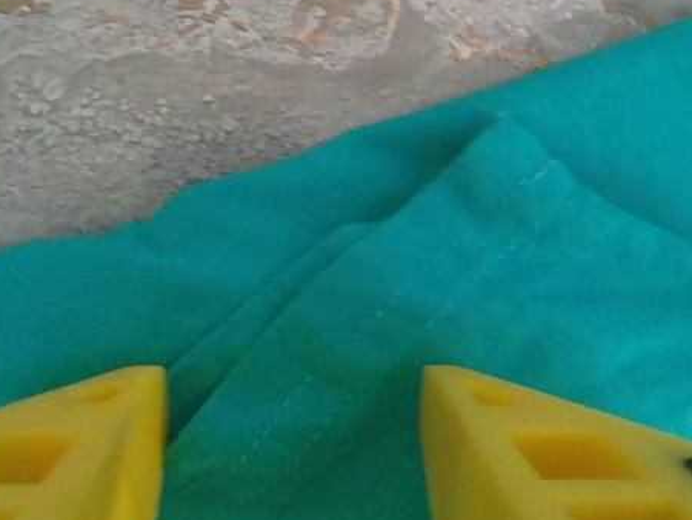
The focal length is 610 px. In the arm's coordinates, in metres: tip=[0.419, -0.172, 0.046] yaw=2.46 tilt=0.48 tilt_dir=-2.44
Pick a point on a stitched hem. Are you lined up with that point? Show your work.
Stitched hem: pixel (462, 265)
Going straight down, the gripper lands at: (292, 400)
Offset right in the picture ≈ 0.026 m
Offset up in the picture ≈ 0.020 m
Picture right, in the arm's axes = (cos(yaw), sin(yaw)) = (cos(2.46), sin(2.46)) = (-0.777, 0.630)
Picture up, in the arm's axes = (-sin(yaw), cos(yaw)) = (-0.630, -0.777)
Move = offset right * picture right + offset up * picture up = 0.026 * (-0.777, 0.630) + 0.020 * (-0.630, -0.777) = (-0.033, 0.001) m
New position = tip + move = (0.419, -0.172) + (-0.033, 0.001) = (0.386, -0.171) m
Distance to move = sqrt((-0.033)^2 + 0.001^2) = 0.033 m
Lined up (within 0.02 m)? 0.033 >= 0.02, so no
